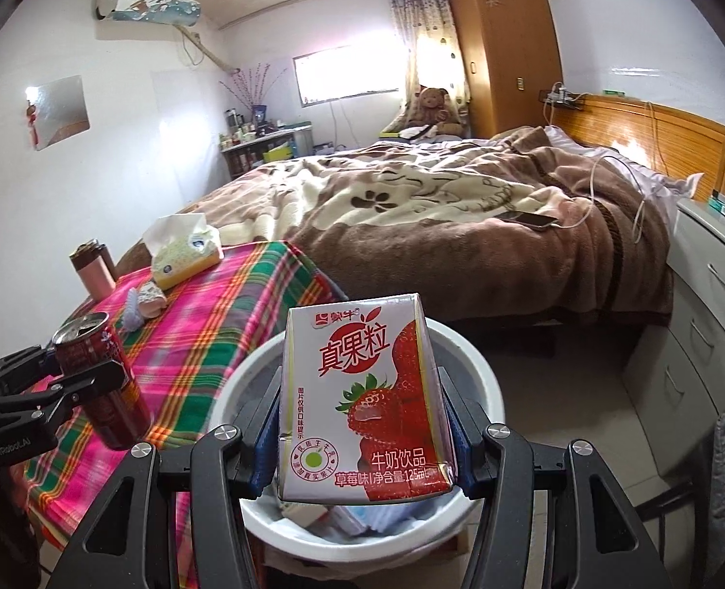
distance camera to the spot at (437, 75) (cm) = 198.1
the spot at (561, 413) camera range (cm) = 63.0
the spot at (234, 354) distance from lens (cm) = 29.9
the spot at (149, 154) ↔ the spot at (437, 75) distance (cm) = 229.5
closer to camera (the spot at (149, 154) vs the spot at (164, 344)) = spot at (164, 344)
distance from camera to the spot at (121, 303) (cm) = 45.4
